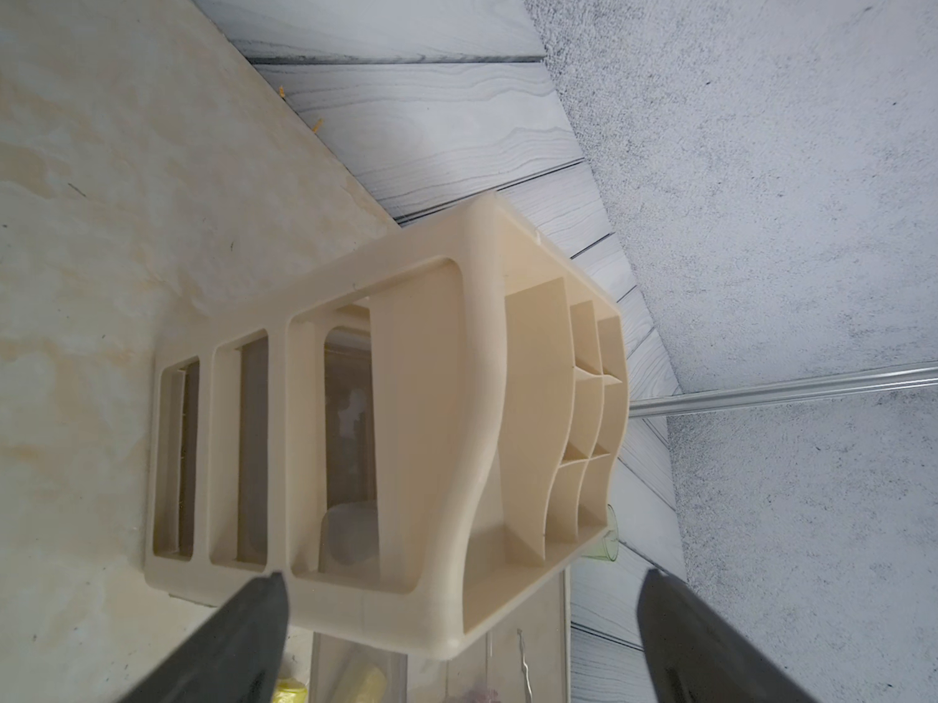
Prompt: Is the organiser located at column 422, row 409 positioned less than 5 cm from the arm's fingertips? Yes or no?
Response: No

